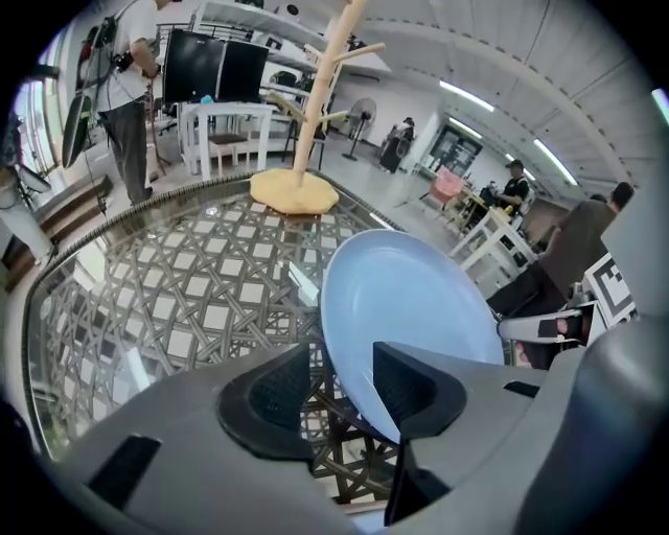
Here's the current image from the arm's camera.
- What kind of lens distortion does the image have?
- Strong fisheye curving, with dark corners
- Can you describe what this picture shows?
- A gripper holds a light blue plate above a glass-topped table with a woven pattern, with a wooden peg stand on the table and people and furniture in the room behind.
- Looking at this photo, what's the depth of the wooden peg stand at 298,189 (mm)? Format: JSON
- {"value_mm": 252}
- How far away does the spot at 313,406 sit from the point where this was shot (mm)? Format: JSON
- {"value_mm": 101}
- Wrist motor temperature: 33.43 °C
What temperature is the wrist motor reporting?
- 33.43 °C
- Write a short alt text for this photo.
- A gripper holding a light blue plate over a patterned glass table in a busy workspace.
